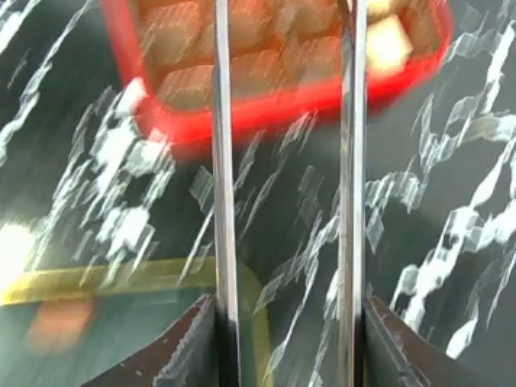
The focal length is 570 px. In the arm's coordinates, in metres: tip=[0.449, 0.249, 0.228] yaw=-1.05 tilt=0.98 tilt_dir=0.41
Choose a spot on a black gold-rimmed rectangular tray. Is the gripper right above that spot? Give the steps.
Black gold-rimmed rectangular tray: pixel (7, 379)
Going straight down, the gripper lands at: (242, 300)
Gap right in the image ≈ -0.140 m
Gap up in the image ≈ -0.045 m
Image right, in the arm's axes = (cos(yaw), sin(yaw)) = (cos(-1.05), sin(-1.05)) = (0.498, -0.867)
Image up, in the arm's axes = (-sin(yaw), cos(yaw)) = (0.867, 0.498)
Move = gap right · image right + gap up · image up = -0.140 · (0.498, -0.867) + (-0.045) · (0.867, 0.498) = (-0.109, 0.099) m
New position = tip + move = (0.449, 0.249) + (-0.109, 0.099) = (0.340, 0.348) m
Length of the move = √((-0.109)² + 0.099²) = 0.147 m
Lined up (within 0.02 m)? 0.147 ≥ 0.02, so no
